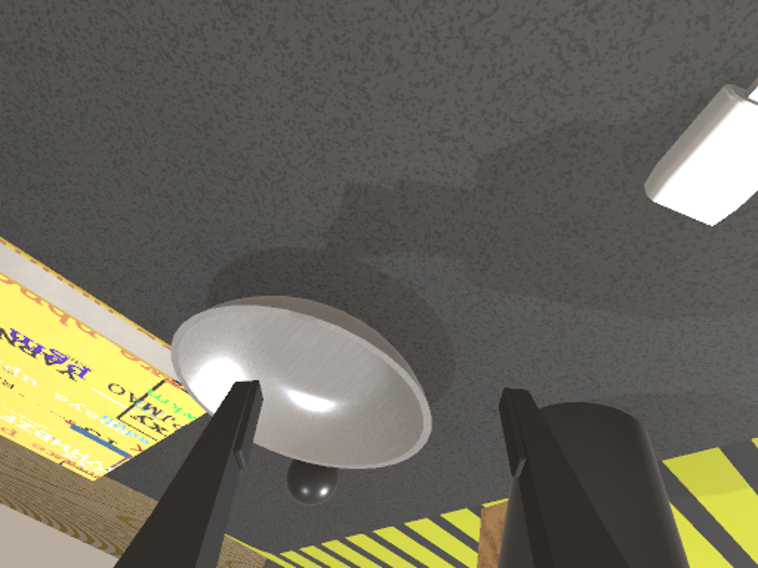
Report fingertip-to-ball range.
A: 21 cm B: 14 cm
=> B: 14 cm
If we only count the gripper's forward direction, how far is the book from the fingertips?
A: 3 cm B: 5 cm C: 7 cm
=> C: 7 cm
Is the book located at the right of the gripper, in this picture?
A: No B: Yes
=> A: No
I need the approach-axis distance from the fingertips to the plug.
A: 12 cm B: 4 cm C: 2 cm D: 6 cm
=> C: 2 cm
